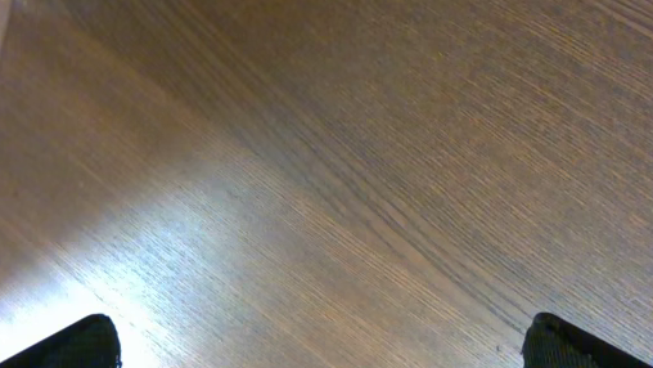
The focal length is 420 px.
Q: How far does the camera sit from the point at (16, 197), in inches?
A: 14.7 in
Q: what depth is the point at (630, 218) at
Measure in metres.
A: 0.217 m
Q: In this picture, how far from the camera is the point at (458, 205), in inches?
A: 9.6 in
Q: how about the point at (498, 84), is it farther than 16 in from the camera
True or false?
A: false
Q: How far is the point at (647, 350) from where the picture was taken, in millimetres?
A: 228 mm
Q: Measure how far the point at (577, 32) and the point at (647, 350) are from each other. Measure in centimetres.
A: 17.7 cm
